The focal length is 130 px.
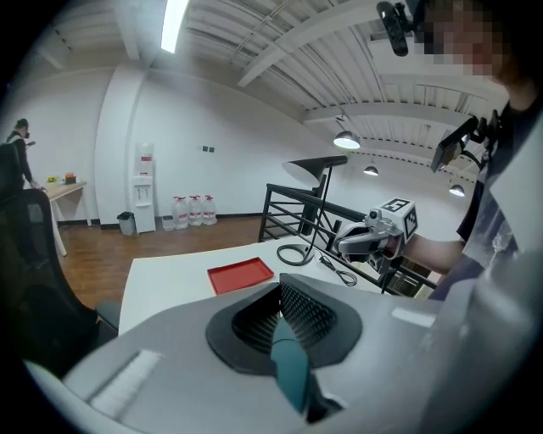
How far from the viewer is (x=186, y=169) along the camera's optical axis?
1870 millimetres

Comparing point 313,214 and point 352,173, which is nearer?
point 313,214

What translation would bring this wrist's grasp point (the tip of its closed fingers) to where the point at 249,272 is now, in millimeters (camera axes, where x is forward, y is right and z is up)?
(306, -99, -148)

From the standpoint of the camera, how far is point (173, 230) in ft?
5.708

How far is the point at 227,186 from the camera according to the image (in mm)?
2414

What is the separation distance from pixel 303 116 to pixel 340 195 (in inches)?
130.11

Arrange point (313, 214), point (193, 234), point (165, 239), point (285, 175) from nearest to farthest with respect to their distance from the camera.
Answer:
1. point (165, 239)
2. point (193, 234)
3. point (313, 214)
4. point (285, 175)

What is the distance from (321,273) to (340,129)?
383.8 centimetres

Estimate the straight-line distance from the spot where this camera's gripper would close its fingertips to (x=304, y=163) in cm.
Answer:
36.2

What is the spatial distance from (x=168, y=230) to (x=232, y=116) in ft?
7.502

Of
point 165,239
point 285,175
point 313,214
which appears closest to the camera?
point 165,239

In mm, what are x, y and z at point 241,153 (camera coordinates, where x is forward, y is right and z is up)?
(2330, -682, 1191)

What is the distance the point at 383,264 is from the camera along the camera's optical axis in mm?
219

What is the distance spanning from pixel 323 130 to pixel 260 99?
2011 millimetres

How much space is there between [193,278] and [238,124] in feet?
8.610

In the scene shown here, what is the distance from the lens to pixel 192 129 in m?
1.683

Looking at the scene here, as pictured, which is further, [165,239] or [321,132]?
[321,132]

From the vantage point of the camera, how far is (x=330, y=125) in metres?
2.886

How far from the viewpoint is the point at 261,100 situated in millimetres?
2064

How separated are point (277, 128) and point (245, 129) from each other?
2.389 ft

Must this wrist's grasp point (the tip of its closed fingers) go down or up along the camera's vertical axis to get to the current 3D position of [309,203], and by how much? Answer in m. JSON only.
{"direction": "up", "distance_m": 0.154}

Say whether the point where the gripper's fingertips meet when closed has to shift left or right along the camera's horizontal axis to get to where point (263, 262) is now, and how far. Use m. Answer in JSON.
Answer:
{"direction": "left", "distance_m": 0.056}

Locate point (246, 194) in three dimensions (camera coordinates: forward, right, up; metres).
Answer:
(2.706, -0.642, 0.432)

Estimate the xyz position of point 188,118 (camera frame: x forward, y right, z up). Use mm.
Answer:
(1571, -1437, 1587)

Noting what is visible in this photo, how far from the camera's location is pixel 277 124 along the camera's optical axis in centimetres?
248.0

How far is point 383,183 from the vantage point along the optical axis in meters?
3.597

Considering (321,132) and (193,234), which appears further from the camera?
(321,132)
